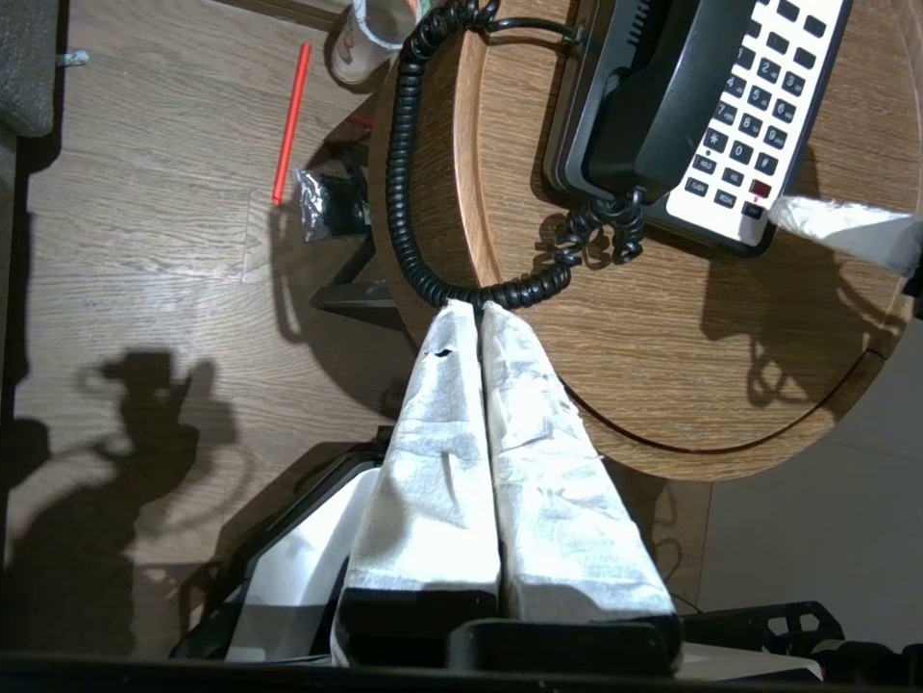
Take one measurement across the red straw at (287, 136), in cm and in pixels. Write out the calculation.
Real size ≈ 24.1 cm
Edge pixels: (275, 205), (306, 42)
Size in pixels = sqrt((306 - 275)^2 + (205 - 42)^2) = 166 px
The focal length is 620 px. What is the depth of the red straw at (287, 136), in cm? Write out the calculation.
Distance = focal length * real size / size in pixels = 620 * 24.1 / 166 = 90.0 cm
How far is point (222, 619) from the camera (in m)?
0.649
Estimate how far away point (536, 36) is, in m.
0.332
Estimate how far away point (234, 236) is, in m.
0.856
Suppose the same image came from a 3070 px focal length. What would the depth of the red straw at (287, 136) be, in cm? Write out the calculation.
Distance = focal length * real size / size in pixels = 3070 * 24.1 / 166 = 445.7 cm
